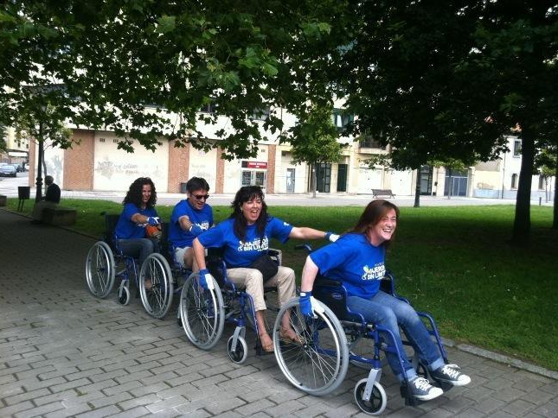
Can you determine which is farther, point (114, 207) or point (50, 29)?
point (114, 207)

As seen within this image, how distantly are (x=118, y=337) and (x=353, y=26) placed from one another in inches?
298

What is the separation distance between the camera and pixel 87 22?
647cm

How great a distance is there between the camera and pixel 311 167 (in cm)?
4347

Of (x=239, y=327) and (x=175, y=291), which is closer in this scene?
(x=239, y=327)

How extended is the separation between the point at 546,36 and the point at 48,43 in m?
8.02

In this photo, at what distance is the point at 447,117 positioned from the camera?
8612mm

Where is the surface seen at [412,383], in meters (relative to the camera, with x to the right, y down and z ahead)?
(0.89, 1.17, 3.57)

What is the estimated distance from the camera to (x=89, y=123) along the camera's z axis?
13.0 meters

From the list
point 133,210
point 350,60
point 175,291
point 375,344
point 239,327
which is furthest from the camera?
point 350,60

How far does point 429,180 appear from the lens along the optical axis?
50105 mm

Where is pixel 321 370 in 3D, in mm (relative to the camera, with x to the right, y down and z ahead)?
(322, 1233, 4063)

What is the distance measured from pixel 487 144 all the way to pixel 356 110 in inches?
136

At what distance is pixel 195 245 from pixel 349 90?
279 inches

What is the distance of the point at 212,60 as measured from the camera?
6171 mm

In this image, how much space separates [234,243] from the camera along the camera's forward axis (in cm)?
485

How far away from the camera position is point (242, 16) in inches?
261

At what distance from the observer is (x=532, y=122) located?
7.56 meters

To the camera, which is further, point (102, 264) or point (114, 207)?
point (114, 207)

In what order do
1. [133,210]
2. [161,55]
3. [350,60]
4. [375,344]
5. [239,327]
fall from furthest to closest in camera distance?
[350,60]
[161,55]
[133,210]
[239,327]
[375,344]

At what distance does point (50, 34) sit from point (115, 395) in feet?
15.9

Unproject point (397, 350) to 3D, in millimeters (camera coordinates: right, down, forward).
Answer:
(803, 958, 3622)

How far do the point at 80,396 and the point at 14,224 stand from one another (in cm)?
1291
